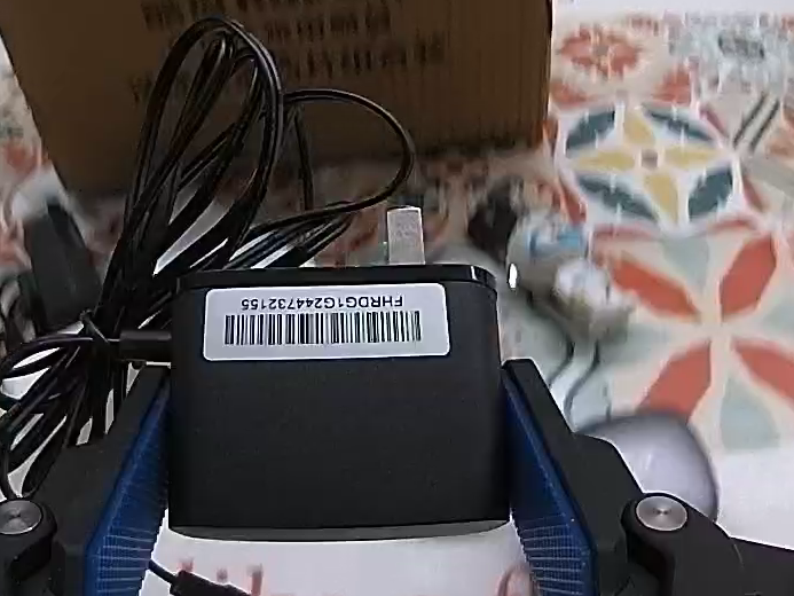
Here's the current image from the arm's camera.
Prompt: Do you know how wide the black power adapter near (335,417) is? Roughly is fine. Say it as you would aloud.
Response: five centimetres

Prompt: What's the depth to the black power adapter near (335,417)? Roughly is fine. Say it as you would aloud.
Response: ten centimetres

